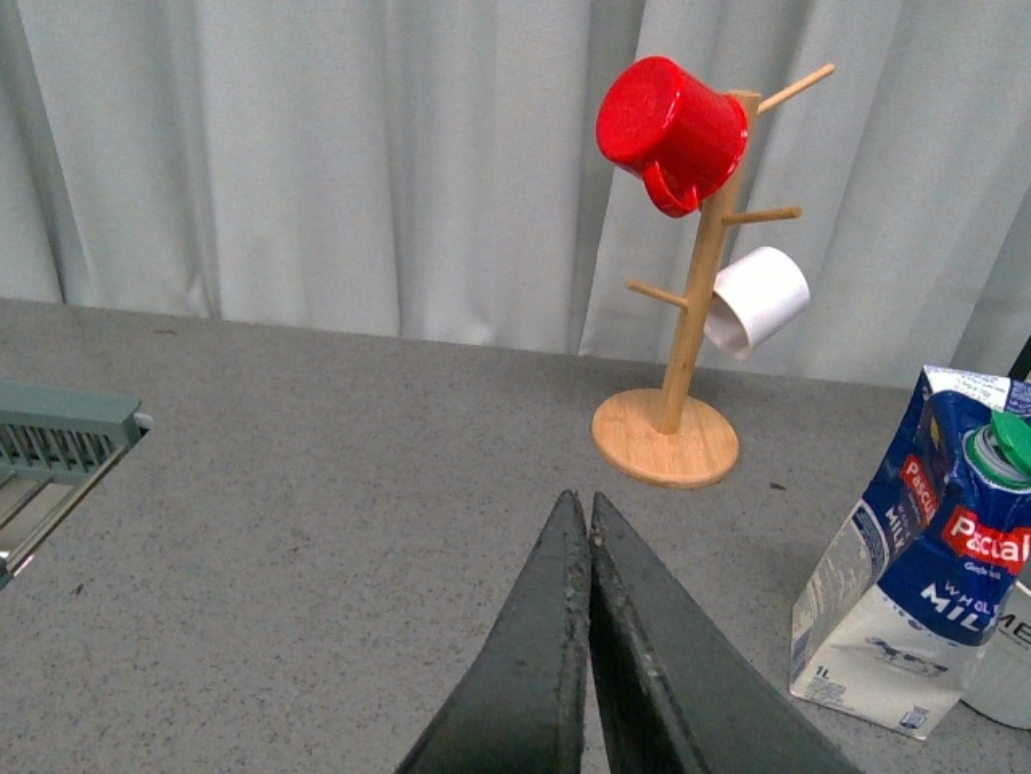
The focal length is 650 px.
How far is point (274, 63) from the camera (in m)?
0.571
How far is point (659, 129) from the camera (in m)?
0.373
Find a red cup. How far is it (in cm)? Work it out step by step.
Pixel: (670, 133)
Edge pixels: (619, 76), (724, 181)
Apparent span = √((724 − 619)² + (181 − 76)²) = 148 px
Real span ≈ 9.3 cm
Distance = focal length × real span ÷ apparent span = 650 × 9.3 ÷ 148 = 40.8 cm
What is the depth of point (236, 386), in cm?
61.5
